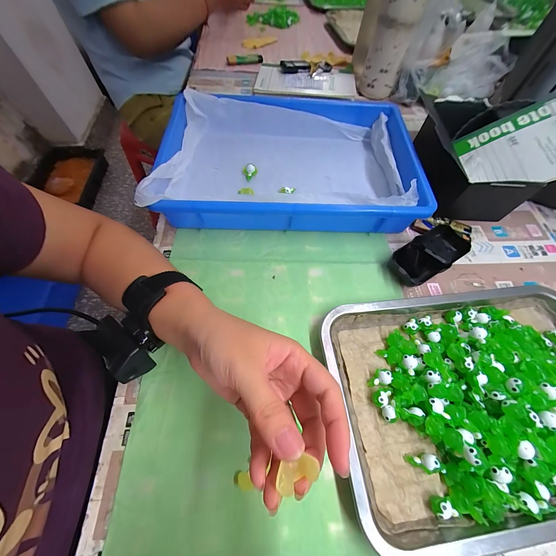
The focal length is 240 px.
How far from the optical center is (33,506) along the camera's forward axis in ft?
0.511

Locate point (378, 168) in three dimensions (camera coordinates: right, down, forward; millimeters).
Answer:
(175, -189, 417)

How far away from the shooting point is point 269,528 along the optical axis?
20.0 cm

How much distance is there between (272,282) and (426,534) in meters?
0.263

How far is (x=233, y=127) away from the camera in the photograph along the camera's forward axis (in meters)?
0.447

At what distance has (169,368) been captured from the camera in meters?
0.252

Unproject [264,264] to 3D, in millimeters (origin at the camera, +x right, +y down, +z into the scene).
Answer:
(-18, -18, 322)

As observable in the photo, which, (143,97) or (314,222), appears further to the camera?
(143,97)

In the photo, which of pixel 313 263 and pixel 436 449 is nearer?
pixel 436 449

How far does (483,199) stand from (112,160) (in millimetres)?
2334

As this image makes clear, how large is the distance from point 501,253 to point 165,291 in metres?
0.441

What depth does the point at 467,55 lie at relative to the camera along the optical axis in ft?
1.305

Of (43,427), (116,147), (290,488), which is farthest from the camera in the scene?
(116,147)

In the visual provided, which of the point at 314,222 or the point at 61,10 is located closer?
the point at 314,222

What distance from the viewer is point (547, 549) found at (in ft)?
0.662

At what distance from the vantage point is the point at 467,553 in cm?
18.2

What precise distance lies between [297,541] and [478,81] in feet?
2.276

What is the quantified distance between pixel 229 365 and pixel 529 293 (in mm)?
365

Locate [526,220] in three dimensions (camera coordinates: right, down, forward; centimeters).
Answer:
(38.4, -8.8, 37.3)

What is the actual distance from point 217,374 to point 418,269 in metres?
0.272

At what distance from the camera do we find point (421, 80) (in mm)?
441

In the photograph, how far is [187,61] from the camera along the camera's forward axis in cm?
85.8

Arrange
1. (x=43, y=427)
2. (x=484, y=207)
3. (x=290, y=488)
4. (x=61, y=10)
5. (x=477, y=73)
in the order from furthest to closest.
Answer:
(x=61, y=10), (x=477, y=73), (x=484, y=207), (x=43, y=427), (x=290, y=488)
